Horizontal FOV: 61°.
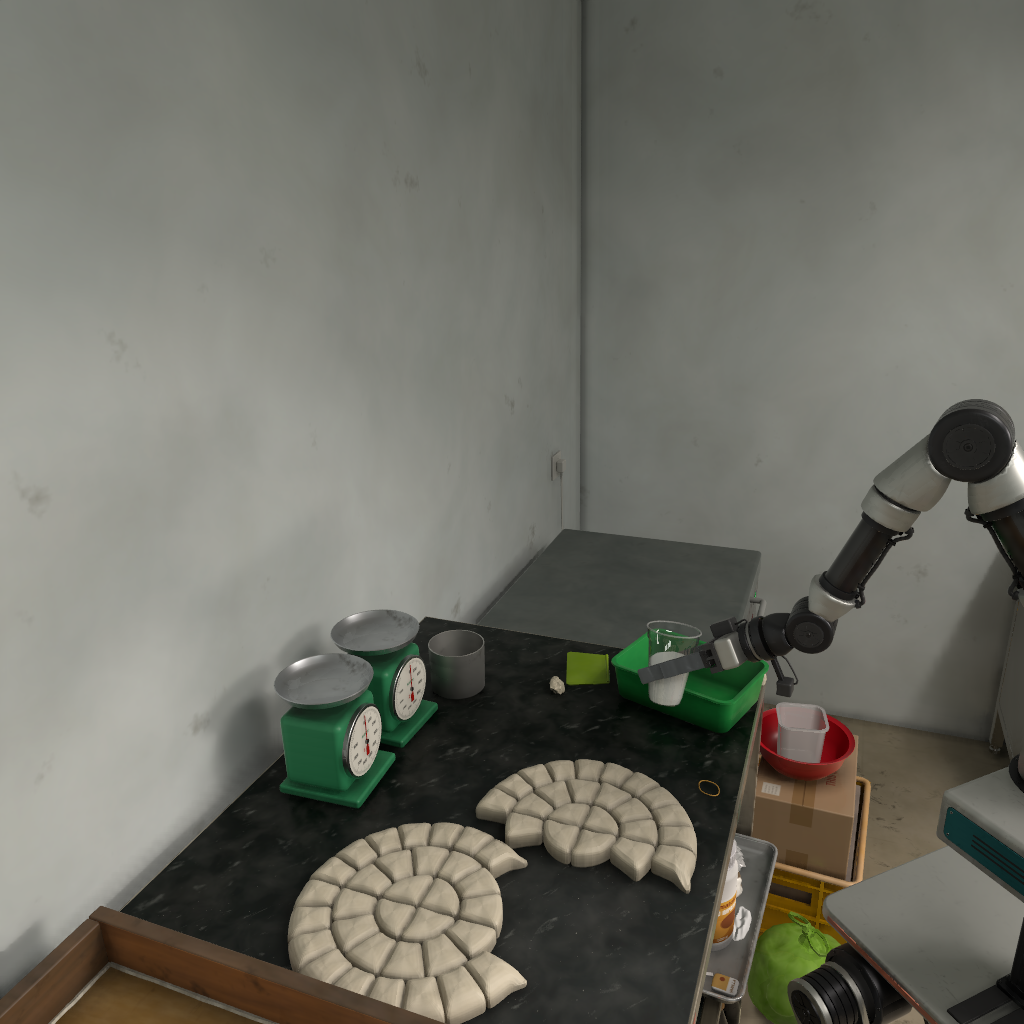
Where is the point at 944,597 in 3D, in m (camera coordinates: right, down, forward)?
(1.436, 0.284, 2.855)

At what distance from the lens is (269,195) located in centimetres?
137.2

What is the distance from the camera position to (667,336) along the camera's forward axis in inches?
114.39

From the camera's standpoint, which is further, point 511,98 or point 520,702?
point 511,98

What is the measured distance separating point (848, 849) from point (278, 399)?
1612 mm

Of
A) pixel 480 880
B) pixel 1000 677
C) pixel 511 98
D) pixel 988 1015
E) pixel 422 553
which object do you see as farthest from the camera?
pixel 1000 677

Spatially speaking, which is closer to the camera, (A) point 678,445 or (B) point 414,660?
(B) point 414,660

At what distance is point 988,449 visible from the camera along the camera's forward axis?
1.08 meters

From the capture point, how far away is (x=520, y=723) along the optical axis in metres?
1.56

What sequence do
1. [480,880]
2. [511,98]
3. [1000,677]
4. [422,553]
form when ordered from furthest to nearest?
[1000,677] → [511,98] → [422,553] → [480,880]

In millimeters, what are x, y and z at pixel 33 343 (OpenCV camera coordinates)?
(-558, -197, 1003)

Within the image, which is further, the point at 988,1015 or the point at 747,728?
the point at 747,728

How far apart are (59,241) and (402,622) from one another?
829mm

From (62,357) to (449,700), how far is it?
2.998ft

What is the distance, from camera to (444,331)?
200.9cm

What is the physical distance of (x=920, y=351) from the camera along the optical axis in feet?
8.66

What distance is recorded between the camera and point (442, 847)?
1.23 m

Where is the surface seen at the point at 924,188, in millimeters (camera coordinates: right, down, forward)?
(1198, -939, 2497)

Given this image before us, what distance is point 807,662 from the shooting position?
10.188 feet

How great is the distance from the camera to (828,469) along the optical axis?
112.44 inches

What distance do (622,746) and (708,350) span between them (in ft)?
5.71

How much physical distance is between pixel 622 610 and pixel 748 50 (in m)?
1.71

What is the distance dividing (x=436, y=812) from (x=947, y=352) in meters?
2.15
